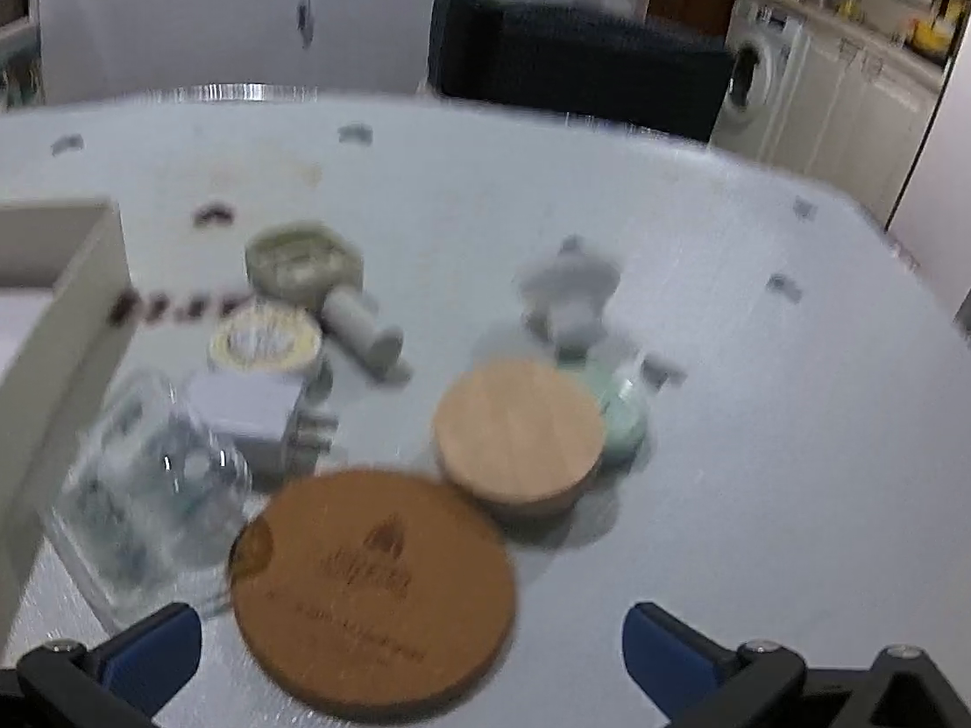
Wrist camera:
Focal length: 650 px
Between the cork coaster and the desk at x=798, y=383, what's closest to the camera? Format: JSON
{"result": "cork coaster"}

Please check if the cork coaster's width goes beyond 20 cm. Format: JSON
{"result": false}

